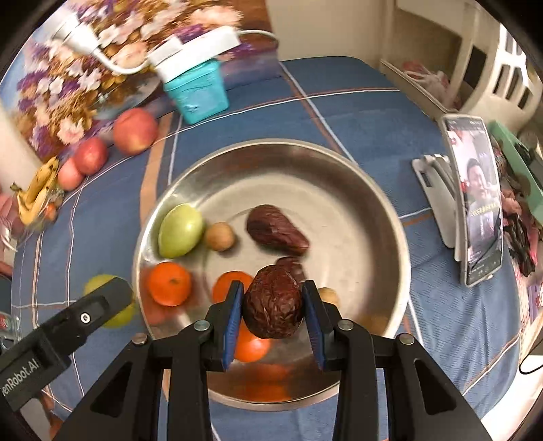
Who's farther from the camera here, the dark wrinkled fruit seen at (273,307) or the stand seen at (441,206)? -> the stand
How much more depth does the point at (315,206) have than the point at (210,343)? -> roughly 11.6cm
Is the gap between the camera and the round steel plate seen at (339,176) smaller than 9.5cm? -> nope
